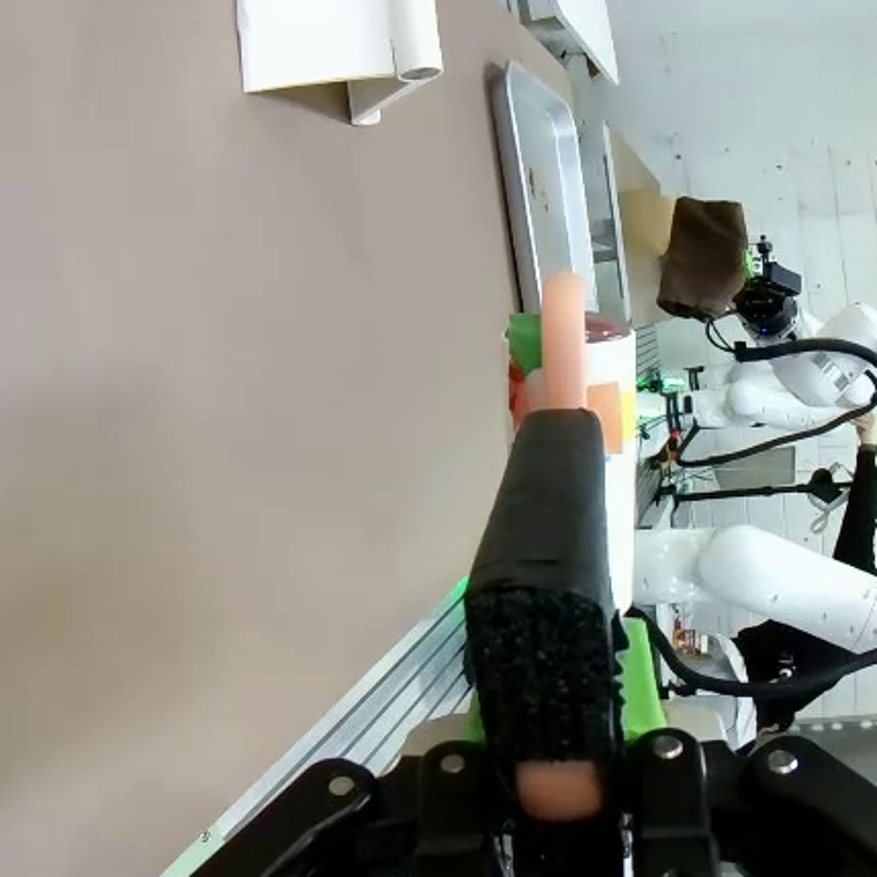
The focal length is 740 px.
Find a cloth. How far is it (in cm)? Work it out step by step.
Pixel: (702, 272)
Endpoints: (664, 255), (742, 263)
Apparent size = √((742 − 664)² + (263 − 255)²) = 78 px
Actual size ≈ 9.8 cm
Distance = focal length × actual size ÷ apparent size = 740 × 9.8 ÷ 78 = 93.0 cm
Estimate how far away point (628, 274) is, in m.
2.244
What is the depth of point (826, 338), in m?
1.039
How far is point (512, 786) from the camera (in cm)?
10.6
